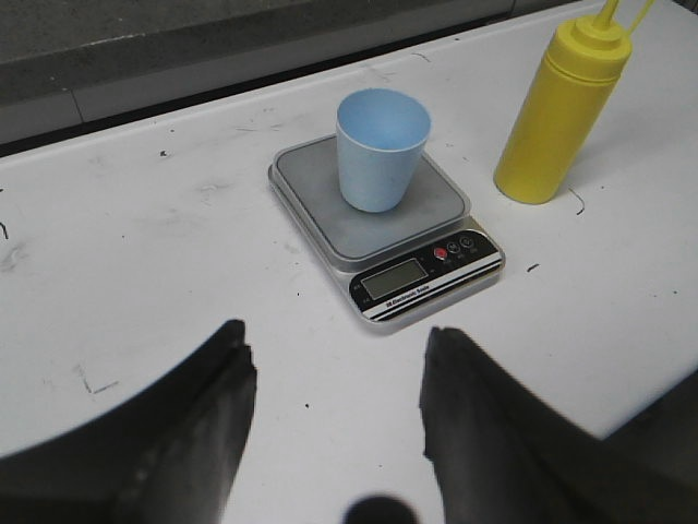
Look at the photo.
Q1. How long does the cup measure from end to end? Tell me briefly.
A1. Roughly 10.0 cm at its longest.

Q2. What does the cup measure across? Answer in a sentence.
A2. My estimate is 6.6 cm.

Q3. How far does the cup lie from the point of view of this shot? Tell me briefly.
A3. Around 45.4 cm.

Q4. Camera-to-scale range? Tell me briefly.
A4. 45.2 cm from the camera.

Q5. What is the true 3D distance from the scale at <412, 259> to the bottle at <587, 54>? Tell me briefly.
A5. ~20.8 cm

